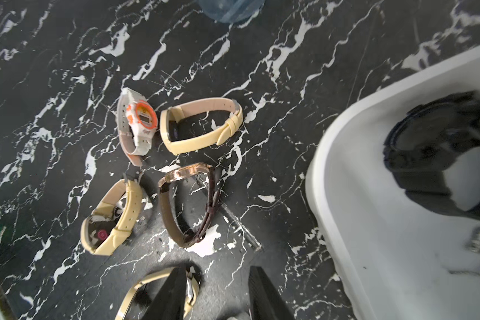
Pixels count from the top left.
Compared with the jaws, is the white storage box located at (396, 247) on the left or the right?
right
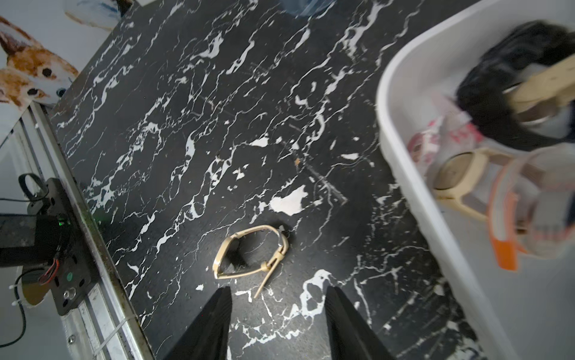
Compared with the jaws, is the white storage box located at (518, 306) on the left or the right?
right
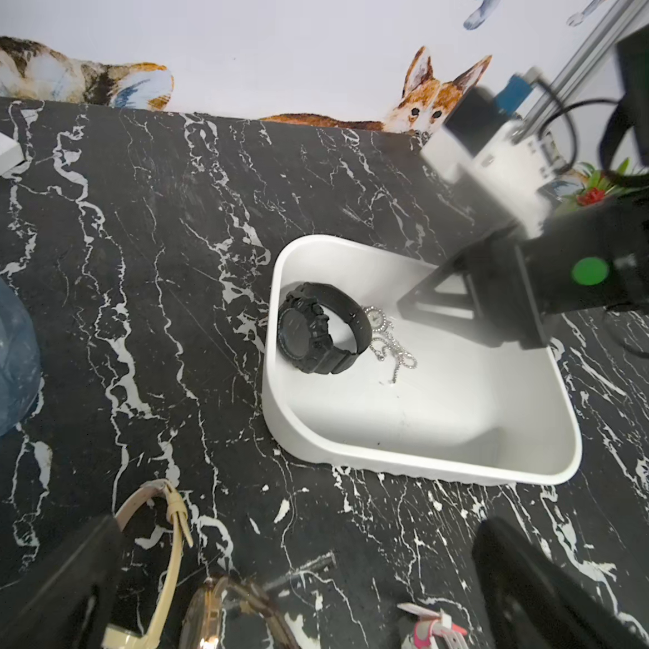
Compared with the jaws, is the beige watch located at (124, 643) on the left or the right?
left
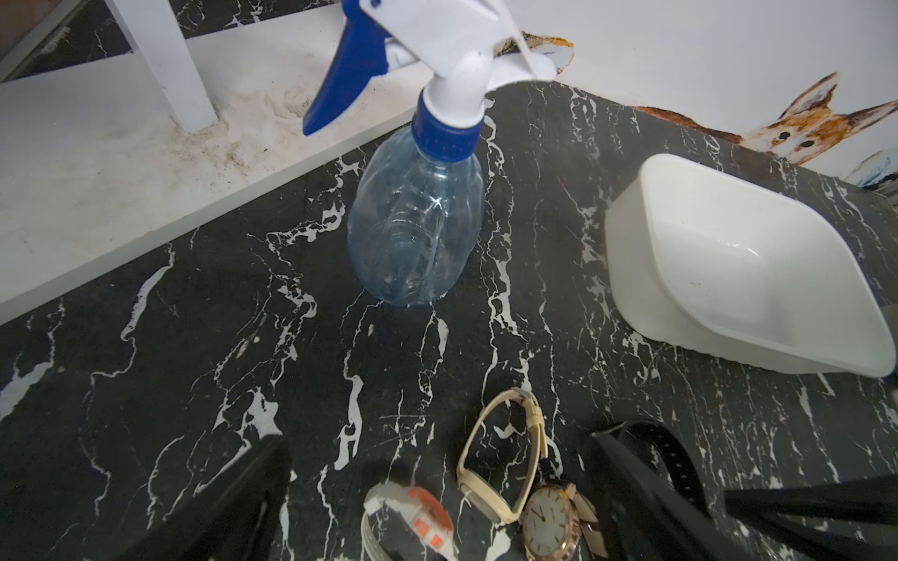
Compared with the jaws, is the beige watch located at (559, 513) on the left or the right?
right
